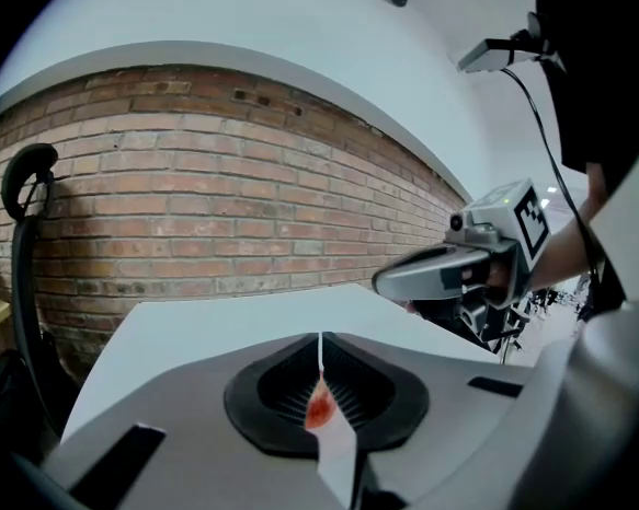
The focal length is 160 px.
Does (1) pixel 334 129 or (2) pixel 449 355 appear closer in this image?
(2) pixel 449 355

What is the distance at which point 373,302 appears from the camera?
540 millimetres

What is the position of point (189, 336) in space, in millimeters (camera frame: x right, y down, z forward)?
(-276, 171, 275)

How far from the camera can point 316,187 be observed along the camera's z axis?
0.531m

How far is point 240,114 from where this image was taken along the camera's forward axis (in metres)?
0.361

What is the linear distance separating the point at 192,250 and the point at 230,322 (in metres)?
0.220

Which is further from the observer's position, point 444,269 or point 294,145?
point 294,145

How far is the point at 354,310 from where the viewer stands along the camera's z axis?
48.2 cm

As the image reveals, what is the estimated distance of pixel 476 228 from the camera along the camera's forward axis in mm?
125

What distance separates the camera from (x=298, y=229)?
0.533 metres

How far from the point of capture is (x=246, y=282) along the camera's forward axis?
480 mm

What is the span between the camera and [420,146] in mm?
605

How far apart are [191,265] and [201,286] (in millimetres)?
66

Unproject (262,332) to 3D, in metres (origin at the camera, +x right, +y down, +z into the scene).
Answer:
(-0.130, 0.175, 0.344)

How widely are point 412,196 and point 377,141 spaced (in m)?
0.373

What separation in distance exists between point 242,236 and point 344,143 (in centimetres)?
48.7

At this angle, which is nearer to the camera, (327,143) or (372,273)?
(327,143)
